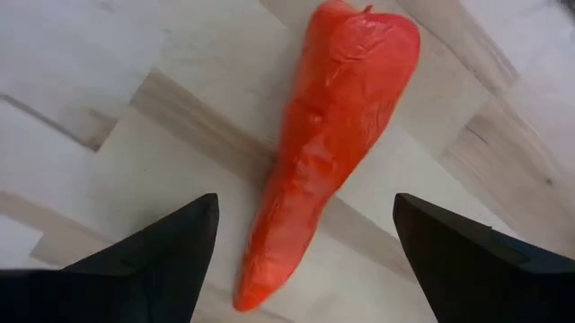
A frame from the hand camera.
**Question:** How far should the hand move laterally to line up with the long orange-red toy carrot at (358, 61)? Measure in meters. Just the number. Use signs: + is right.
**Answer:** 0.012

